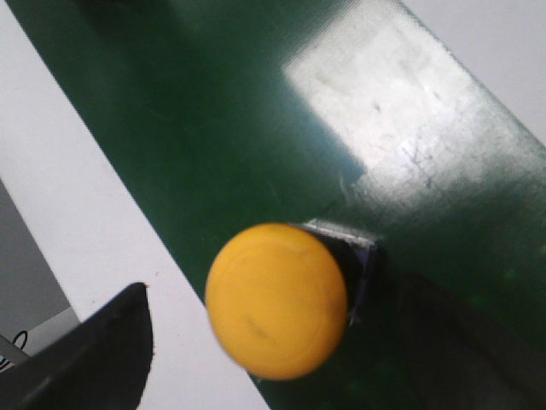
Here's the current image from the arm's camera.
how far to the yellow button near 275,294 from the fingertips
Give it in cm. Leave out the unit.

1.8

